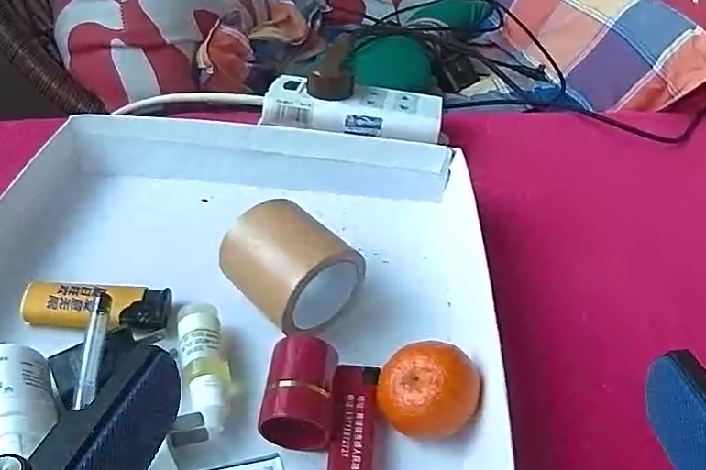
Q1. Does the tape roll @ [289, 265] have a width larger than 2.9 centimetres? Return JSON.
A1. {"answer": true}

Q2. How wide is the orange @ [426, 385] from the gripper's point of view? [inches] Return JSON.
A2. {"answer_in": 1.6}

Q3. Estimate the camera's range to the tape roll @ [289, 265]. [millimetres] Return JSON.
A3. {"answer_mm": 231}

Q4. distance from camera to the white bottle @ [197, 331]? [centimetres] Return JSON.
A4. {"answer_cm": 22.6}

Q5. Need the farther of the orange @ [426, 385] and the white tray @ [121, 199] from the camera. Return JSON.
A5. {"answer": "white tray"}

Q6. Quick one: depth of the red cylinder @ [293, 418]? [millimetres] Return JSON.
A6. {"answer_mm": 195}

